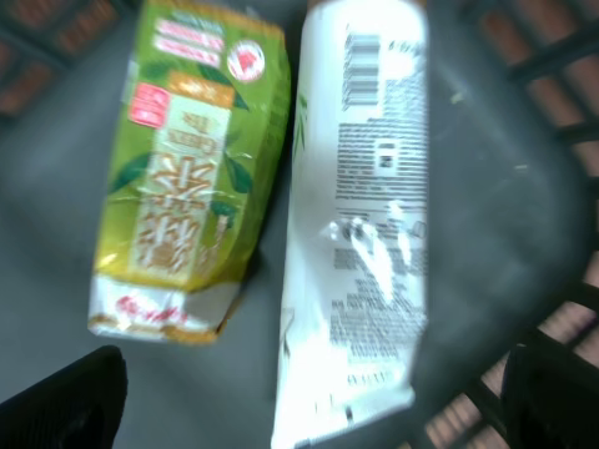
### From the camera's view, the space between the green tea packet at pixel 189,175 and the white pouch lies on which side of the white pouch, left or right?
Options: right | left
left

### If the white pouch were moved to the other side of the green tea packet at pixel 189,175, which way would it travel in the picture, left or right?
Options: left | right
left

